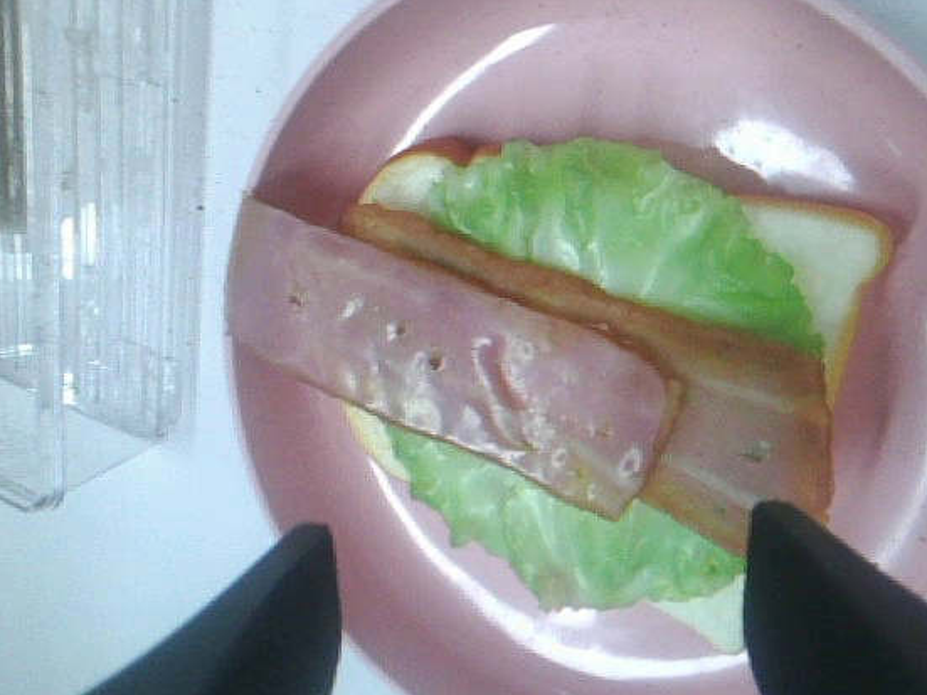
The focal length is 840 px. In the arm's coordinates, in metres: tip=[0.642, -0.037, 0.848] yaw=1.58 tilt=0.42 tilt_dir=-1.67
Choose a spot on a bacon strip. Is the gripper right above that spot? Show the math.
Bacon strip: at (387, 332)
Spot straight below the gripper: (658, 396)
Offset right in the picture ~ -0.070 m
Offset up in the picture ~ 0.006 m
Picture right, in the arm's axes = (cos(yaw), sin(yaw)) = (cos(1.58), sin(1.58)) = (-0.009, 1.000)
Picture up, in the arm's axes = (-sin(yaw), cos(yaw)) = (-1.000, -0.009)
Move = offset right * picture right + offset up * picture up = -0.070 * (-0.009, 1.000) + 0.006 * (-1.000, -0.009) = (-0.005, -0.070) m
New position = tip + move = (0.642, -0.037) + (-0.005, -0.070) = (0.637, -0.107) m
Distance to move = sqrt((-0.005)**2 + (-0.070)**2) = 0.070 m
Lined up (within 0.02 m)? 0.070 >= 0.02, so no
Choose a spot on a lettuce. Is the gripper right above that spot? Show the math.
Lettuce: at (601, 211)
Spot straight below the gripper: (658, 396)
Offset right in the picture ~ -0.018 m
Offset up in the picture ~ 0.039 m
Picture right, in the arm's axes = (cos(yaw), sin(yaw)) = (cos(1.58), sin(1.58)) = (-0.009, 1.000)
Picture up, in the arm's axes = (-sin(yaw), cos(yaw)) = (-1.000, -0.009)
Move = offset right * picture right + offset up * picture up = -0.018 * (-0.009, 1.000) + 0.039 * (-1.000, -0.009) = (-0.039, -0.018) m
New position = tip + move = (0.642, -0.037) + (-0.039, -0.018) = (0.603, -0.055) m
Distance to move = sqrt((-0.039)**2 + (-0.018)**2) = 0.043 m
Lined up (within 0.02 m)? 0.043 >= 0.02, so no
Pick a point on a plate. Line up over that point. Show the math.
Plate: at (762, 74)
Spot straight below the gripper: (658, 396)
Offset right in the picture ~ 0.012 m
Offset up in the picture ~ 0.069 m
Picture right, in the arm's axes = (cos(yaw), sin(yaw)) = (cos(1.58), sin(1.58)) = (-0.009, 1.000)
Picture up, in the arm's axes = (-sin(yaw), cos(yaw)) = (-1.000, -0.009)
Move = offset right * picture right + offset up * picture up = 0.012 * (-0.009, 1.000) + 0.069 * (-1.000, -0.009) = (-0.069, 0.011) m
New position = tip + move = (0.642, -0.037) + (-0.069, 0.011) = (0.573, -0.026) m
Distance to move = sqrt((-0.069)**2 + 0.011**2) = 0.070 m
Lined up before the move (within 0.02 m)? 0.070 >= 0.02, so no
